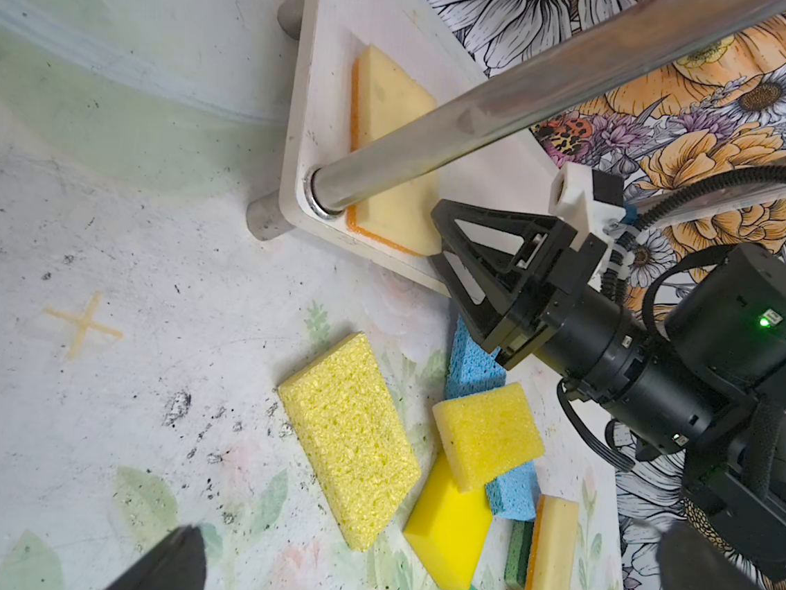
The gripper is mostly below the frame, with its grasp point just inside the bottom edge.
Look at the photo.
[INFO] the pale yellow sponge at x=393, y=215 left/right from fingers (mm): left: 27
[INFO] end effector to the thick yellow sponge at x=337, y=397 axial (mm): 190
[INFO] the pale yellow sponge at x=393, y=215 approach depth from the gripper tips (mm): 210
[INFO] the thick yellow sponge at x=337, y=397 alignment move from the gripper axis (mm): left: 67 and down: 116
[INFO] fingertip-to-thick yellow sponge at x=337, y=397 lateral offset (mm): left: 67
